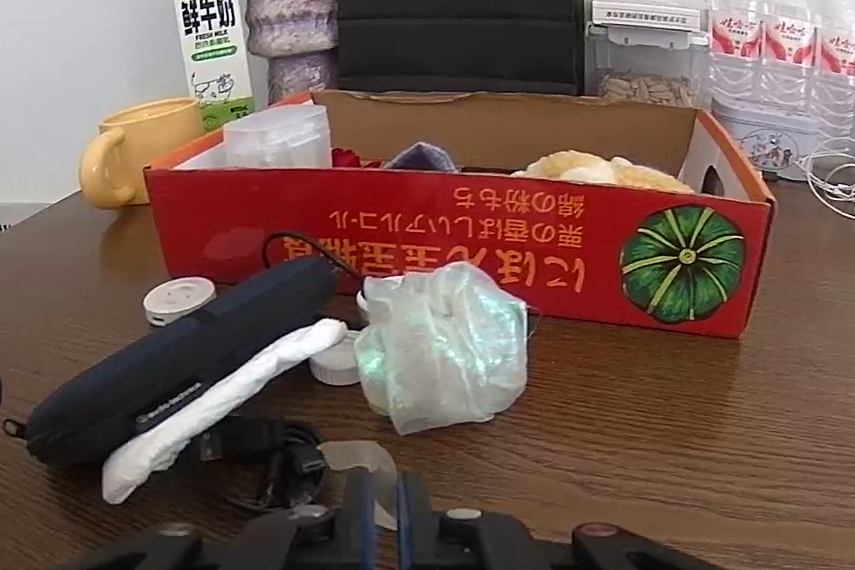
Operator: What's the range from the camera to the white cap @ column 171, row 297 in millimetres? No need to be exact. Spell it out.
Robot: three hundred twenty-three millimetres
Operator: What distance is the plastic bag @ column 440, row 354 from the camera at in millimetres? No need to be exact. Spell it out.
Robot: two hundred five millimetres
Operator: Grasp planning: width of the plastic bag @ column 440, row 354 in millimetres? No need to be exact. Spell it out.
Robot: sixty millimetres
